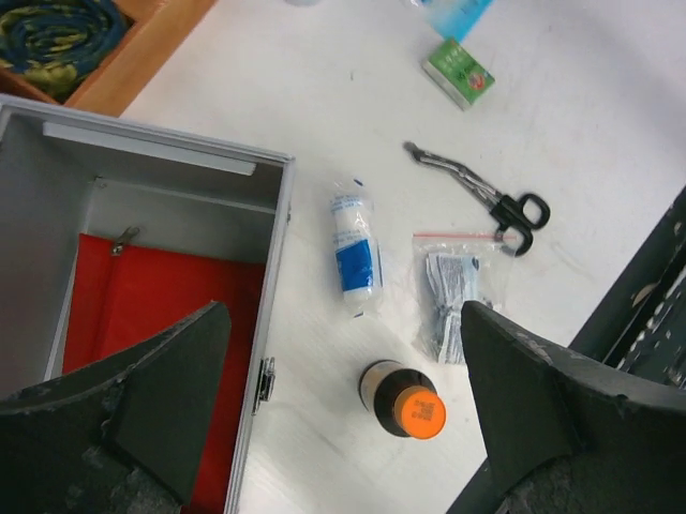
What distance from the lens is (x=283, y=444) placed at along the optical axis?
0.32 meters

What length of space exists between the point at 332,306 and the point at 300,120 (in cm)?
16.1

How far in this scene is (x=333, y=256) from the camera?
347mm

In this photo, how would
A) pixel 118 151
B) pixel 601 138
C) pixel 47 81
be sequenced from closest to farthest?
pixel 118 151
pixel 47 81
pixel 601 138

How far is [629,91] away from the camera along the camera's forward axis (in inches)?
16.37

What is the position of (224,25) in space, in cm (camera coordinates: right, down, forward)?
(-10.9, -20.1, 36.0)

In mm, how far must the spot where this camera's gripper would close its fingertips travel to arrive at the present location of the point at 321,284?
195

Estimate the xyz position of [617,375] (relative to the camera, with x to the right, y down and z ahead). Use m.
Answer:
(0.054, 0.024, 0.083)

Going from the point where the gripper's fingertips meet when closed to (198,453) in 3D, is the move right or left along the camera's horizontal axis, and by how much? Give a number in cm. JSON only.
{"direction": "left", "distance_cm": 4.0}

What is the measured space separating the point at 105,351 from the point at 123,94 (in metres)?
0.20

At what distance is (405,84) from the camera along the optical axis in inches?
14.91

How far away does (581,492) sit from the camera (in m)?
0.07

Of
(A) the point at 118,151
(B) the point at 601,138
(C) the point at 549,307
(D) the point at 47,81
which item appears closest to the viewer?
(A) the point at 118,151

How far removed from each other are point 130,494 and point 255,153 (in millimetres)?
180

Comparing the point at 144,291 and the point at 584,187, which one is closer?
the point at 144,291

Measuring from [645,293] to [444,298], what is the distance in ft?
0.72

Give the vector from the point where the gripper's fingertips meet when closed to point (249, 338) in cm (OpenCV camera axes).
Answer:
(-6.9, 4.0, 14.9)

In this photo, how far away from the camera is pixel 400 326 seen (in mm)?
348

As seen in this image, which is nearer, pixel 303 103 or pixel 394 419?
pixel 394 419

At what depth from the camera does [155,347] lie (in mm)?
101

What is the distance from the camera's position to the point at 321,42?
372mm

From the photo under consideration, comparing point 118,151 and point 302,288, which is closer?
point 118,151

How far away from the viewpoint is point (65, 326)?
1.004 feet

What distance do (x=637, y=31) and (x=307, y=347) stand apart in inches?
18.07

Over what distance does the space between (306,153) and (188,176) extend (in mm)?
107

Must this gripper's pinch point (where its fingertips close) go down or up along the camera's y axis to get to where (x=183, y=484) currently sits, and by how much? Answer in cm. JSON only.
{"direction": "down", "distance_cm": 4.0}

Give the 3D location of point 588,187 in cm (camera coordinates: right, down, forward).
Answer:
(22.7, -6.5, 39.4)
